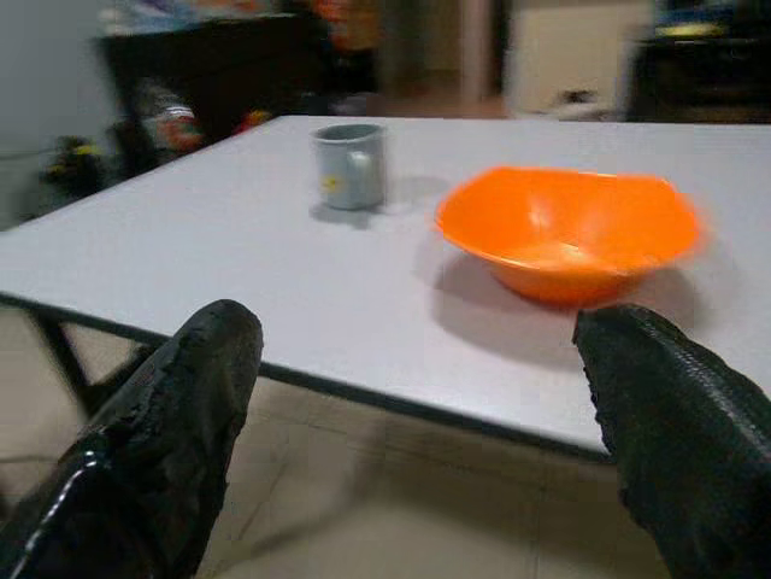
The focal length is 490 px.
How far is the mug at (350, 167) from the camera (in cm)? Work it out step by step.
Actual size ≈ 7.9 cm
Edges: (318, 167), (386, 167)
Size in the image = 386 - 318 = 68 px
Depth = focal length * actual size / size in the image = 490 * 7.9 / 68 = 56.9 cm
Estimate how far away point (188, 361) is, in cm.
7.3
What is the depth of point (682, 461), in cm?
6.8
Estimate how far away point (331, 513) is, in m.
0.905
